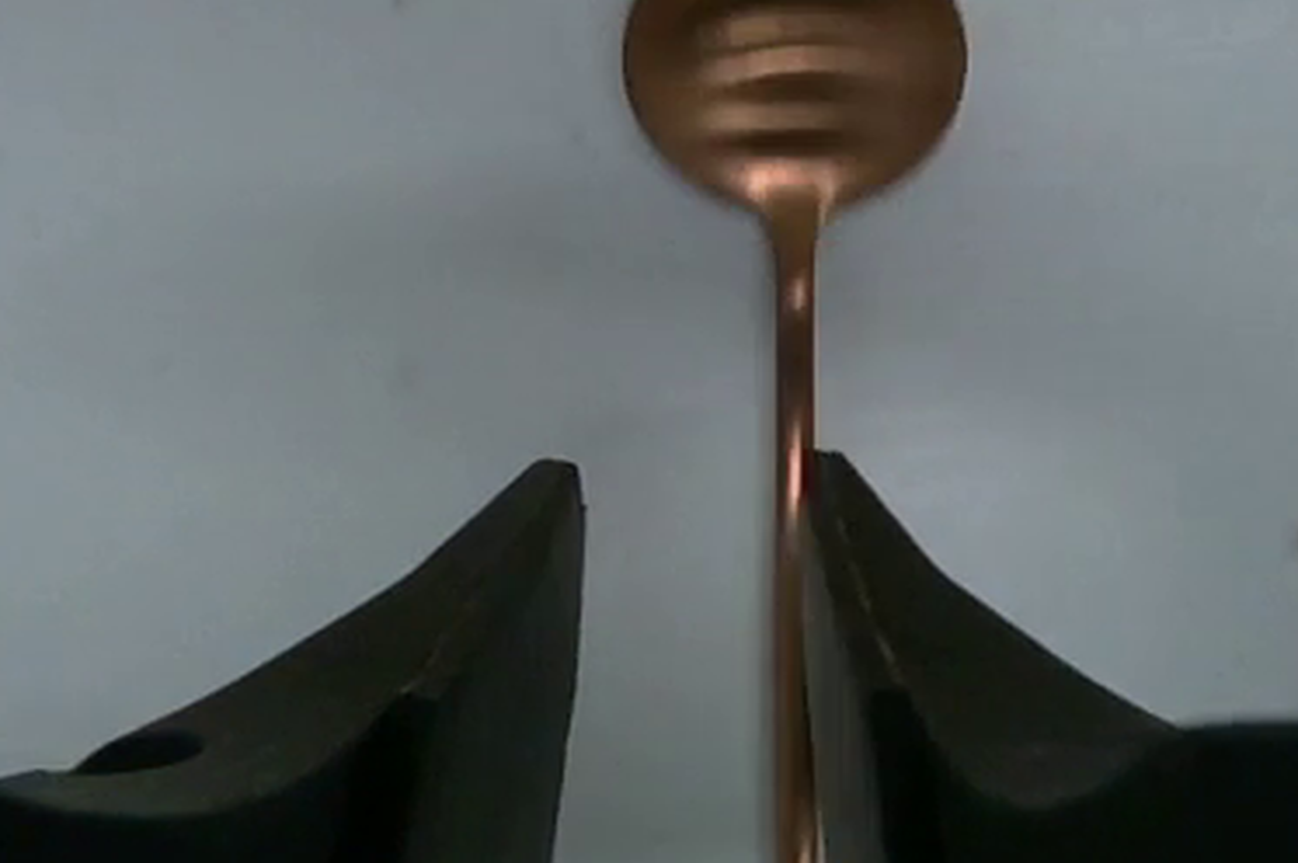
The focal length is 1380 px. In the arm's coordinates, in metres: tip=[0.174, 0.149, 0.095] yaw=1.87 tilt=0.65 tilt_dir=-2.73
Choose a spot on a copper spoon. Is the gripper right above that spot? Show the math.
Copper spoon: pixel (795, 36)
Spot straight below the gripper: (745, 318)
Gap right in the picture: about 0.008 m
Gap up in the picture: about 0.044 m
Picture right, in the arm's axes = (cos(yaw), sin(yaw)) = (cos(1.87), sin(1.87)) = (-0.295, 0.956)
Picture up, in the arm's axes = (-sin(yaw), cos(yaw)) = (-0.956, -0.295)
Move = gap right * picture right + gap up * picture up = 0.008 * (-0.295, 0.956) + 0.044 * (-0.956, -0.295) = (-0.044, -0.005) m
New position = tip + move = (0.174, 0.149) + (-0.044, -0.005) = (0.130, 0.144) m
Distance to move = sqrt((-0.044)^2 + (-0.005)^2) = 0.044 m
Lined up (within 0.02 m)? 0.044 >= 0.02, so no
